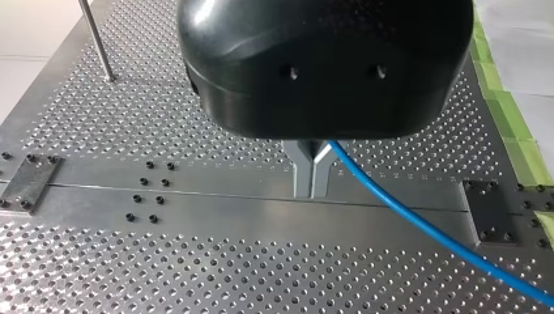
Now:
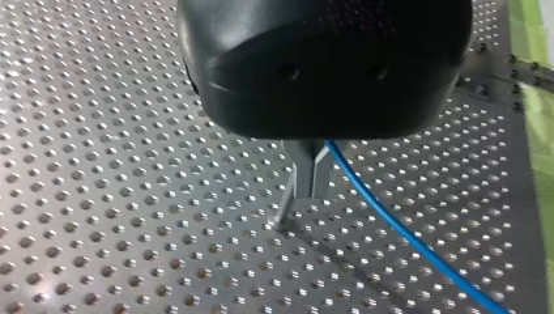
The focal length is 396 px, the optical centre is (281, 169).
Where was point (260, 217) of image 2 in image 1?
out of view
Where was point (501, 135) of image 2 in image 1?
[541, 282]
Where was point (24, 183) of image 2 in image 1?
out of view
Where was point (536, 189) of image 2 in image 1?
out of view
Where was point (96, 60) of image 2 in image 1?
out of view
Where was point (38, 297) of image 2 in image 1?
out of view
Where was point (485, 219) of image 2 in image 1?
out of view
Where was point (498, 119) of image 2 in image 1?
[533, 264]
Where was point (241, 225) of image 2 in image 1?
out of view
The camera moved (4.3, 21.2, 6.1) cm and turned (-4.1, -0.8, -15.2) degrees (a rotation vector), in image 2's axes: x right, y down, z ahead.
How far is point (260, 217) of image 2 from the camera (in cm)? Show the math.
Same point in image 1: out of view, so can't triangulate
Depth ≈ 31.4 cm
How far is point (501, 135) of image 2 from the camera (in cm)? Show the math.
Same point in image 1: (541, 282)
Lens distortion: small
With the camera's turn undone = (541, 282) rotated by (4.1, 0.8, 15.2) degrees = (508, 317)
Shift in y = 317 − 135 = 182 px
Pixels from centre = 317 − 169 = 148 px
Depth = (focal length × move down − pixels from centre × move ahead) ÷ shift = (396 × 21.2 − 148 × 6.1) ÷ 182 = (8395.2 − 902.8) ÷ 182 = 7492.4 ÷ 182 = 41.2 cm
